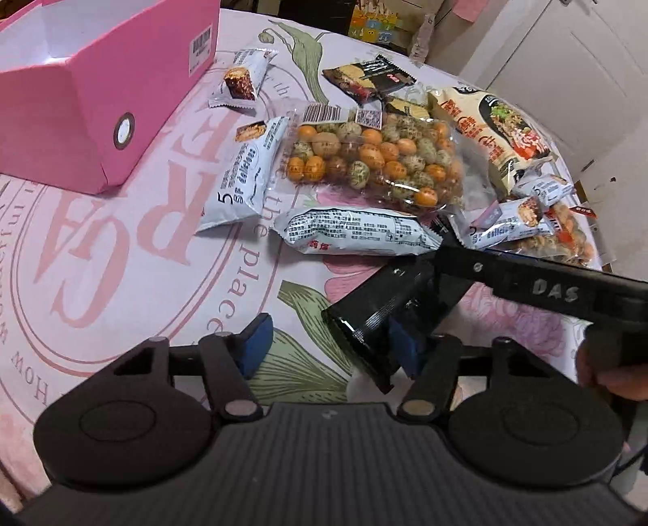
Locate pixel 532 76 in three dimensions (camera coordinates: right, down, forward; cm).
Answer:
(89.7, -75.6, 92.9)

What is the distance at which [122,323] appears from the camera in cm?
13.6

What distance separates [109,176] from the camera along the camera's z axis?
15.7cm

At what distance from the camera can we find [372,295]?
172mm

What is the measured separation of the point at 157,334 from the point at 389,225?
5.72 inches

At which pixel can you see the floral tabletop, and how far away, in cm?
(122, 251), 15.5 cm

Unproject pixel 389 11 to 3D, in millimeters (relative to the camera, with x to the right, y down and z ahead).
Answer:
(346, -1336, 1278)

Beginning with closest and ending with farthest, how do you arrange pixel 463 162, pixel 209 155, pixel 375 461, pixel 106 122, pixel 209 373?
pixel 375 461, pixel 209 373, pixel 106 122, pixel 209 155, pixel 463 162

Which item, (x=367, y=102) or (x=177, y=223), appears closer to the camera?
(x=177, y=223)

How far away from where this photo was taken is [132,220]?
0.167 meters

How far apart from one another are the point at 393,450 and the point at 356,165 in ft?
0.618

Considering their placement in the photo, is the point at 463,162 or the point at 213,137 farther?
the point at 463,162

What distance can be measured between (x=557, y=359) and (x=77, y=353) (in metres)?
0.357

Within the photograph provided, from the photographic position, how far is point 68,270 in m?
0.137

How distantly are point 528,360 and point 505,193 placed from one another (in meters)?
0.235

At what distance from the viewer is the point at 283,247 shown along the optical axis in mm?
188

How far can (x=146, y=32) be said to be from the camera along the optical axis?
126 mm

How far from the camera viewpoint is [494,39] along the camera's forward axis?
2.818ft

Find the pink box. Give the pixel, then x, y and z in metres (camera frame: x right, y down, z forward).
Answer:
(101, 93), at (-0.125, -0.086, 0.115)
